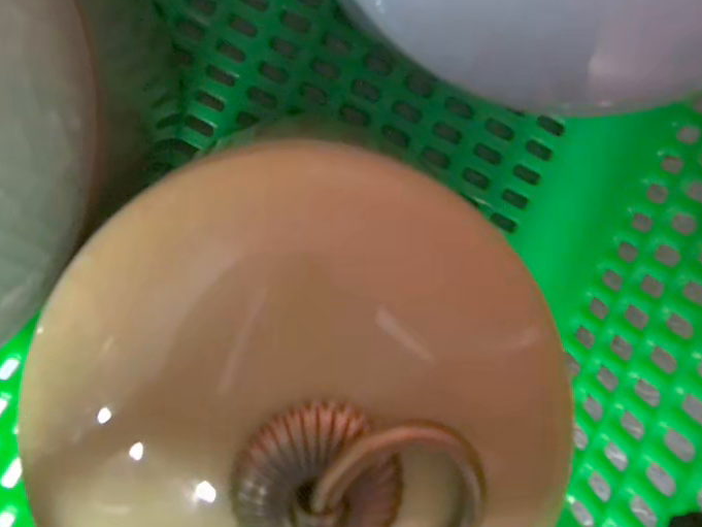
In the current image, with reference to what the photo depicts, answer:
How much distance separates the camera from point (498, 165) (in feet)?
0.598

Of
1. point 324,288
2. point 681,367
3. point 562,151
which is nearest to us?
point 324,288

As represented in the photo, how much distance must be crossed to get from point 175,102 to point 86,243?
80 millimetres

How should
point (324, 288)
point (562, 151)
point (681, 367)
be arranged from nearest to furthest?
point (324, 288) < point (681, 367) < point (562, 151)

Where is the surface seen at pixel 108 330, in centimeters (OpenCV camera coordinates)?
(-3.2, 0.8, 9.3)

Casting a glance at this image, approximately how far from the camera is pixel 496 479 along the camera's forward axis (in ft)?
0.325

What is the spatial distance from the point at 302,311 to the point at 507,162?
0.107 meters

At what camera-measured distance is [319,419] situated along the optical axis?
9.0 cm

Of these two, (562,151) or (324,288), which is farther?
(562,151)

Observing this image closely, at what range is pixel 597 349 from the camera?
0.555 ft

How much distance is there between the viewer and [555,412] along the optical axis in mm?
102

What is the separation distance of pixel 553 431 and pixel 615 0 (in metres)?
0.055

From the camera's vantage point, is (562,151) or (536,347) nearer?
(536,347)

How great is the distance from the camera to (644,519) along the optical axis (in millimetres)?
145

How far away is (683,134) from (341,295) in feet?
0.366

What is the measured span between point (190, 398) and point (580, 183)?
0.411 ft

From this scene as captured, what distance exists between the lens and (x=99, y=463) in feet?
0.312

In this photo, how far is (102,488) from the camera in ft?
0.314

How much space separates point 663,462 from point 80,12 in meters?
0.130

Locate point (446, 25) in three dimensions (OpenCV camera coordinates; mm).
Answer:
(13, -30, 90)

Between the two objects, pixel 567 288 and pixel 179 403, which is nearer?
pixel 179 403

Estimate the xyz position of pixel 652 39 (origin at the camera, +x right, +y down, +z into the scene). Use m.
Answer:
(0.039, -0.027, 0.089)

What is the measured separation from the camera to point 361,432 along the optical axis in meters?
0.090
